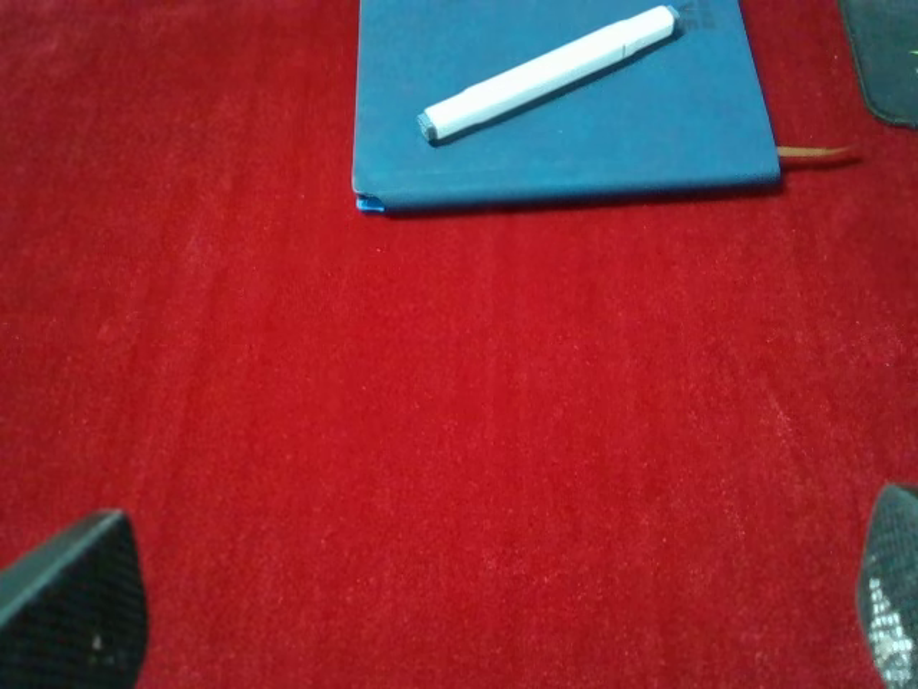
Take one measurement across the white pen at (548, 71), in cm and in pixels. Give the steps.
Physical size: about 2.0 cm
Endpoints: (541, 54), (557, 91)
Apparent size = sqrt((557 - 541)^2 + (91 - 54)^2) = 40 px
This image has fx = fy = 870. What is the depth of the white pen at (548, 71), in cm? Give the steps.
Depth = focal length * physical size / apparent size = 870 * 2.0 / 40 = 43.5 cm
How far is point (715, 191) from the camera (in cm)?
43.5
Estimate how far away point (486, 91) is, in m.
0.44
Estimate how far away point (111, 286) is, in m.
0.43
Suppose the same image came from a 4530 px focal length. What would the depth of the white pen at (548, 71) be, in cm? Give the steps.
Depth = focal length * physical size / apparent size = 4530 * 2.0 / 40 = 226.5 cm
